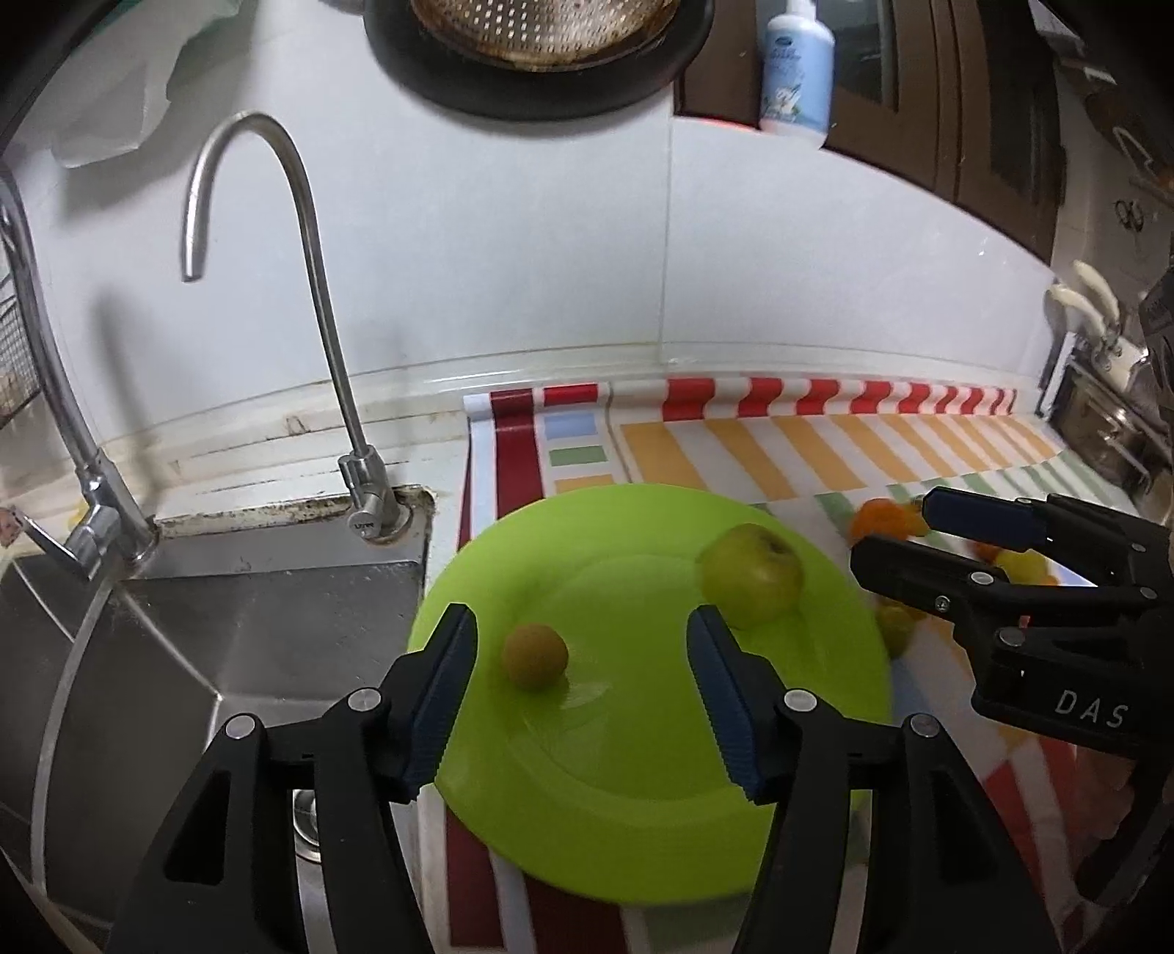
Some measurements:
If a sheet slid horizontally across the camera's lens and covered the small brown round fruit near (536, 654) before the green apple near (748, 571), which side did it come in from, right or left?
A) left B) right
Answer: A) left
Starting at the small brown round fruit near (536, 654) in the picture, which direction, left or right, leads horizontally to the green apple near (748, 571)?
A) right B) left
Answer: A) right
